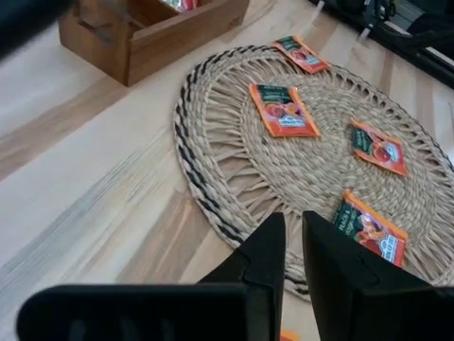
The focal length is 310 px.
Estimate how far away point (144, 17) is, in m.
0.31
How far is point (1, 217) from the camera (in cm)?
18.1
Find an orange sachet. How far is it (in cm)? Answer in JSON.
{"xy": [291, 46], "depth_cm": 44.0}
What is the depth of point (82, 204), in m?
0.20
